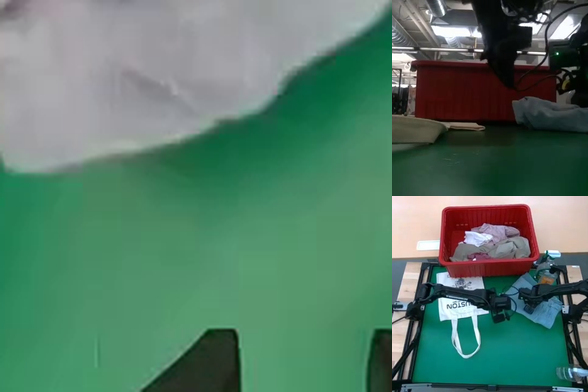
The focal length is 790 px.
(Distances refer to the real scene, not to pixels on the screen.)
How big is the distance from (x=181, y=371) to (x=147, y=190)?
135 millimetres

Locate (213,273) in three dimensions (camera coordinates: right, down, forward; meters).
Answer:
(0.005, 0.021, 0.214)

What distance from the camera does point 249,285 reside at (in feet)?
0.69

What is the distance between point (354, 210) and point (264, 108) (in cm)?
3.7

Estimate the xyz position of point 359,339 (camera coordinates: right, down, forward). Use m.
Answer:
(0.042, 0.037, 0.203)

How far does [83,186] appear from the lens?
227 mm

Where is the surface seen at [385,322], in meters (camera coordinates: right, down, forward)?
(0.049, 0.033, 0.201)

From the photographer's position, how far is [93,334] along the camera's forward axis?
0.726ft

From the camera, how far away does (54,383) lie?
0.731 ft

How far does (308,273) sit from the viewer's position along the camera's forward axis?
0.682 ft

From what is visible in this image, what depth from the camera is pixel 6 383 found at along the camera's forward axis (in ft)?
0.74

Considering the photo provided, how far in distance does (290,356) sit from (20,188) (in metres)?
0.09

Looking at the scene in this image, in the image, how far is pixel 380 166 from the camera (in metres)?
0.21

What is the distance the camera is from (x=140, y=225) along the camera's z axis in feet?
0.73

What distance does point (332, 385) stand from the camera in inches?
7.99
